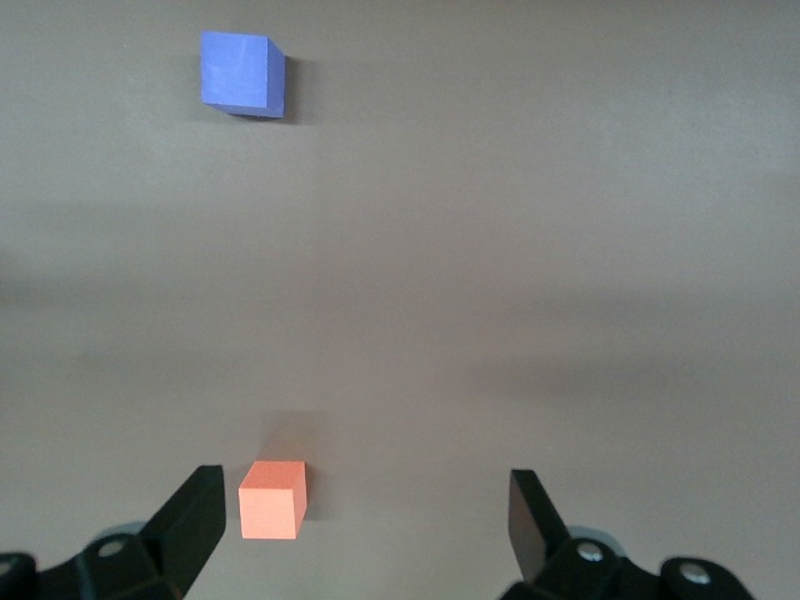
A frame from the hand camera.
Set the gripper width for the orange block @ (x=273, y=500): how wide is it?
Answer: 7.7 centimeters or so.
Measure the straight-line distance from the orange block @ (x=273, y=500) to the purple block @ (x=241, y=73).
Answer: Close to 43.4 centimeters.
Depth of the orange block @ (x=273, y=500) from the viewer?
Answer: The depth is 52.8 centimeters.
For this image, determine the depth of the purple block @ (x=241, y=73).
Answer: Somewhere near 43.0 centimeters.
